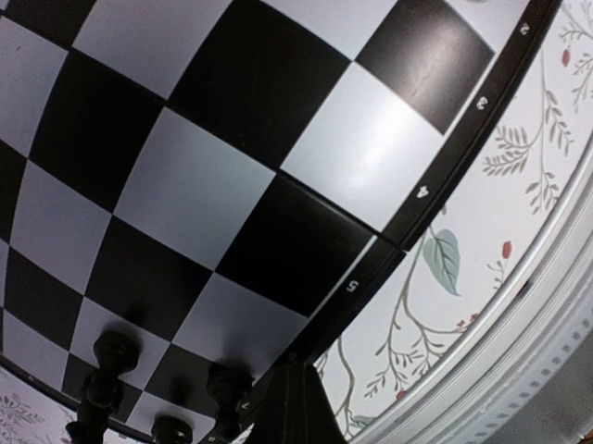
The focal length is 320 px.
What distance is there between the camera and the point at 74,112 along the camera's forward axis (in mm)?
64

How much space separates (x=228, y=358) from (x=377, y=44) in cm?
10.0

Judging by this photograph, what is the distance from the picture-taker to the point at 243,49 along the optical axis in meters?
0.06

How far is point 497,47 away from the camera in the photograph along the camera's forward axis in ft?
0.22

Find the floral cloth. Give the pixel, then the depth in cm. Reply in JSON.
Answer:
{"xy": [482, 231], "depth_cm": 10.7}

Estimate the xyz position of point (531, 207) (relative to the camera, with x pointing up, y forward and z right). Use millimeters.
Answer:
(4, 106, 99)

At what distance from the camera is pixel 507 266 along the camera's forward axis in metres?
0.12

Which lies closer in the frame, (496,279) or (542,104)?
(542,104)

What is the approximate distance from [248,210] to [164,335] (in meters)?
0.05

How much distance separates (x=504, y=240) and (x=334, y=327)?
80mm

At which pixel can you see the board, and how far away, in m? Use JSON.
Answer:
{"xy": [232, 185], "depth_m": 0.075}

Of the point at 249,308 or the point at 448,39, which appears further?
the point at 249,308

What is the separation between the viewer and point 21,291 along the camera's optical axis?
0.258 feet

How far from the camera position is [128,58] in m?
0.06

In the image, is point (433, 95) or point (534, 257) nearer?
point (433, 95)

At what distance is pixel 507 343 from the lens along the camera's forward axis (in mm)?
134

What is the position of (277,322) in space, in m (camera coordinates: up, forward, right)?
(-0.031, 0.091, -0.005)

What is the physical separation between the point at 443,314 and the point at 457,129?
0.263ft

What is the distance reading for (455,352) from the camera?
129 mm
